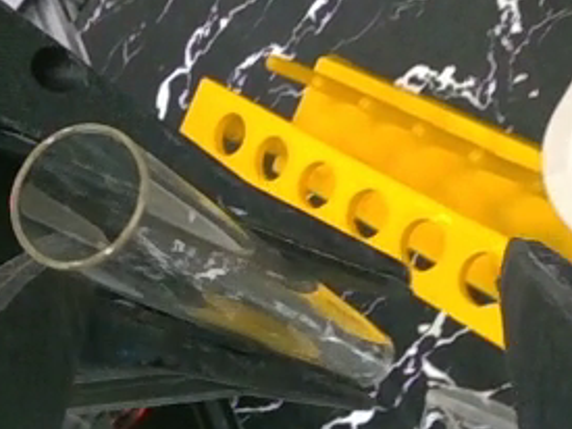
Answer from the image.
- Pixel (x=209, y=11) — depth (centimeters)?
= 61.2
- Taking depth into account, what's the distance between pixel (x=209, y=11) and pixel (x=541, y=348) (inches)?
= 20.6
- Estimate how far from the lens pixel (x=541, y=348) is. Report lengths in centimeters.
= 12.2
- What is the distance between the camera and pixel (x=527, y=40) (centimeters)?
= 45.4
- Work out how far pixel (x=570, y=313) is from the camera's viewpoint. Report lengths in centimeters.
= 10.7
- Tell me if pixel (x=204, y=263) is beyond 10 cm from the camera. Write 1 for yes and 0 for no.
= 1
